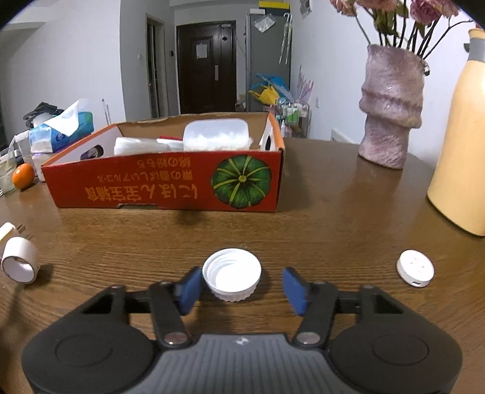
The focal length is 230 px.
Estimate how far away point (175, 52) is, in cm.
345.6
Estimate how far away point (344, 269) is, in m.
0.177
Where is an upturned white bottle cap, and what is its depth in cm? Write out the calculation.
Position in the image: (232, 274)
Edge pixels: (208, 288), (258, 259)
Size in pixels = √((258 - 208)² + (288 - 259)²) = 58 px
Actual size ≈ 4.2 cm
Distance from the camera = focal length · actual size / size in pixels = 230 · 4.2 / 58 = 16.7 cm
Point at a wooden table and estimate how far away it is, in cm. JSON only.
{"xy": [333, 212], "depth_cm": 24.7}
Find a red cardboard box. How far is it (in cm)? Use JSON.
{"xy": [167, 188], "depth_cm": 23.0}
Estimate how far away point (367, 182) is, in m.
0.314
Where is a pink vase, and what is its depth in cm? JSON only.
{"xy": [391, 109], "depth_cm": 30.3}
